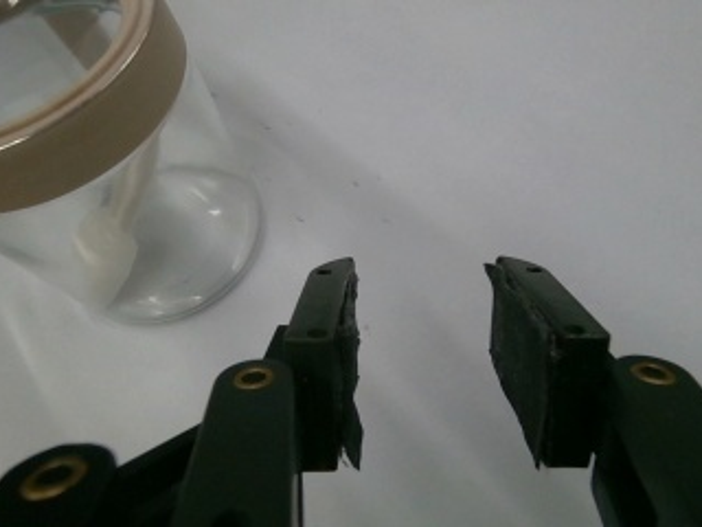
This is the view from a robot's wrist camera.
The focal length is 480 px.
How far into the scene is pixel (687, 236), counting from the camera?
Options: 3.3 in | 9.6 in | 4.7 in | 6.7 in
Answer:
6.7 in
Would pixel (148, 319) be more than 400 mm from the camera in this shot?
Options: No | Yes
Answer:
No
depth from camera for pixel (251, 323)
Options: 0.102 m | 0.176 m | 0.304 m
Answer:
0.176 m
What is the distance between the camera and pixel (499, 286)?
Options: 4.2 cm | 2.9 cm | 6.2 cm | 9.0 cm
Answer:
9.0 cm
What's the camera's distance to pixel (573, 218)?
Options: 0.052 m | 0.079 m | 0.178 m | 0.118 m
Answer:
0.178 m
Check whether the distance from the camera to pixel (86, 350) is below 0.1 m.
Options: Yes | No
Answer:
No
